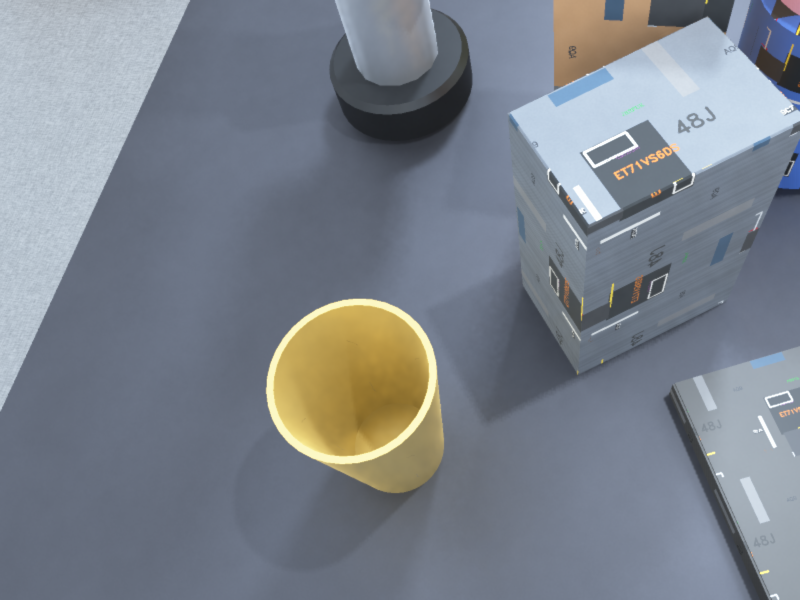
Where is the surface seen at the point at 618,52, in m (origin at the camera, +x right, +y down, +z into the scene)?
(0.099, -0.112, 0.344)

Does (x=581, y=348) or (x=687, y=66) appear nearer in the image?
(x=687, y=66)

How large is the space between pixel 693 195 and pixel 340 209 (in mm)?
252

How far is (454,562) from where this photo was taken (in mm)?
385

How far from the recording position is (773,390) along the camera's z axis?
1.239 ft

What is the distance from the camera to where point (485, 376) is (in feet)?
1.395

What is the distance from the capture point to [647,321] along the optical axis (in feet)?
1.282

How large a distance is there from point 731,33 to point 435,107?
202mm

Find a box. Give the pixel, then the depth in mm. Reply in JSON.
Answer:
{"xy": [646, 189], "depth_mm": 281}

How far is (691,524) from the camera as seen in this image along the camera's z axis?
1.221 feet

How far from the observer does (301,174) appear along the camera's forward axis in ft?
1.679

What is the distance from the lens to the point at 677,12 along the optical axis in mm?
316

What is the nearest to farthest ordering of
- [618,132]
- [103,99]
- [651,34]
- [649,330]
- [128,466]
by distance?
[618,132] < [651,34] < [649,330] < [128,466] < [103,99]

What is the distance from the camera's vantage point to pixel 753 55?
1.250 feet

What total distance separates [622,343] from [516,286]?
2.86 inches

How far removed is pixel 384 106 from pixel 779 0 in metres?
0.226

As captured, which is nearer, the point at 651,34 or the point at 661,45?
the point at 661,45

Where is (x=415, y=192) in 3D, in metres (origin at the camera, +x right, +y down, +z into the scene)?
(0.010, -0.069, 0.488)
